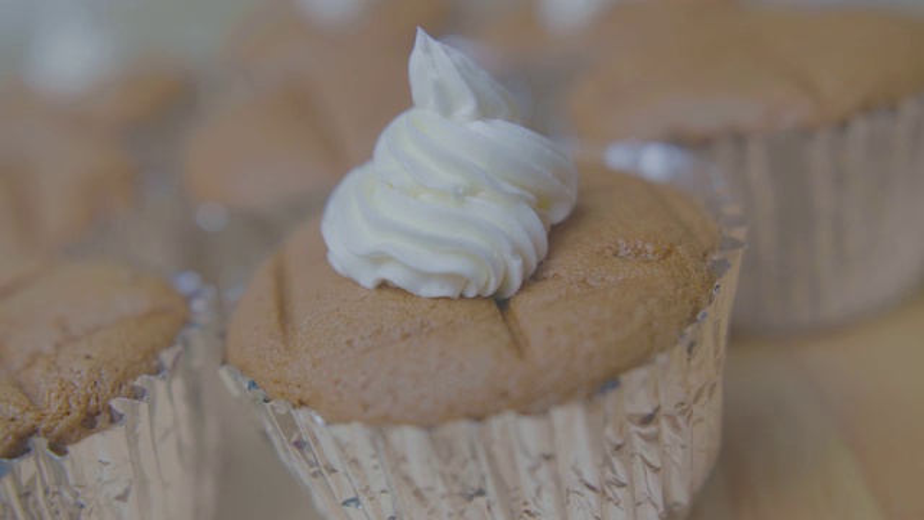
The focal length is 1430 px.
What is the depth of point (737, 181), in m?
0.25
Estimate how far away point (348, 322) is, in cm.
19.5
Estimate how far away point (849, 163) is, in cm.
24.6
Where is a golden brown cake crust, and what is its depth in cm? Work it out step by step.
Location: (482, 343)
Edge pixels: (236, 364), (708, 269)
Size in the image = √((708 − 236)² + (364 − 269)²) = 481 px
True size ≈ 6.5 cm
Depth = focal length × true size / size in the image = 1430 × 6.5 / 481 = 19.3 cm
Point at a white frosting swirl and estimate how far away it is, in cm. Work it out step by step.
Location: (451, 189)
Edge pixels: (393, 285), (508, 97)
Size in the image = √((508 − 393)² + (285 − 97)²) = 220 px
True size ≈ 3.1 cm
Depth = focal length × true size / size in the image = 1430 × 3.1 / 220 = 20.1 cm
